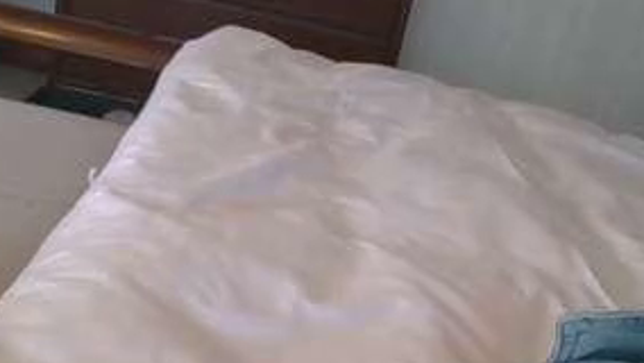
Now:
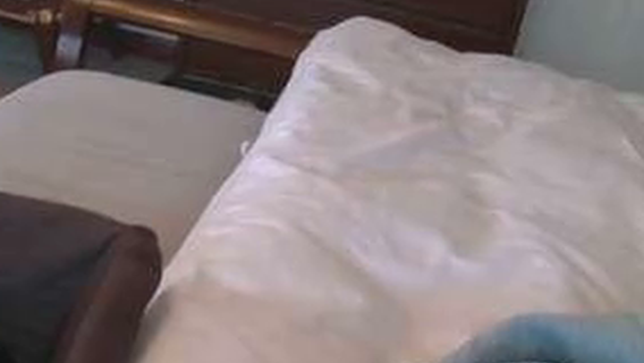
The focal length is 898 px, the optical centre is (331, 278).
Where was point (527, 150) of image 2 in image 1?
[399, 170]
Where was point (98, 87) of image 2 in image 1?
out of view
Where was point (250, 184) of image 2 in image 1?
[82, 225]
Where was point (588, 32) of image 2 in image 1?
[472, 37]
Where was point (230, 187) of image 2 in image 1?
[61, 227]
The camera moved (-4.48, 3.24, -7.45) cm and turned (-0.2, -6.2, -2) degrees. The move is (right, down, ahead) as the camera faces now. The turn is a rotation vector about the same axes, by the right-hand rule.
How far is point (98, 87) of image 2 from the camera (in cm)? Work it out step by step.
In image 1: out of view, so can't triangulate
Estimated depth ~ 153.7 cm
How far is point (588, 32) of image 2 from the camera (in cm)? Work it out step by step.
In image 1: (472, 37)
Lens distortion: small
Corrected for the turn = (472, 37) rotated by (0.2, 6.2, 2) degrees = (583, 35)
Parallax in x = 583 - 588 = -5 px, too small to triangulate
Estimated depth ~ 349.0 cm
